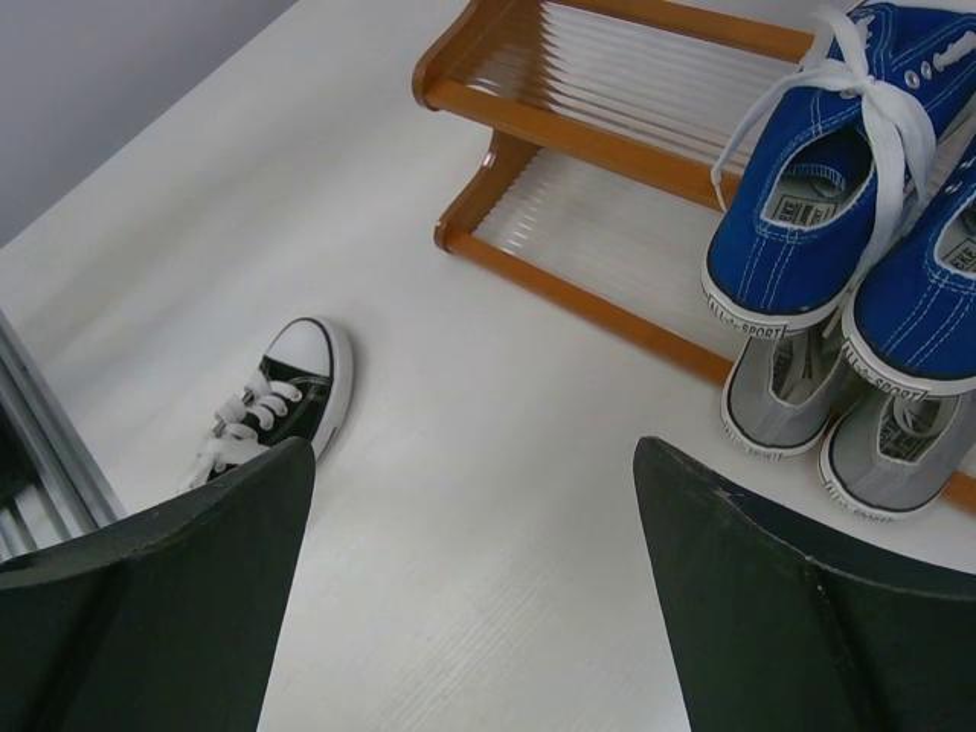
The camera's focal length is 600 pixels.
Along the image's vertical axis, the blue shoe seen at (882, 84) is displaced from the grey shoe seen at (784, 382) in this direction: up.
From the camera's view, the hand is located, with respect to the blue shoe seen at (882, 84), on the left.
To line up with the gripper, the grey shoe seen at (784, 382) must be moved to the left in this image.
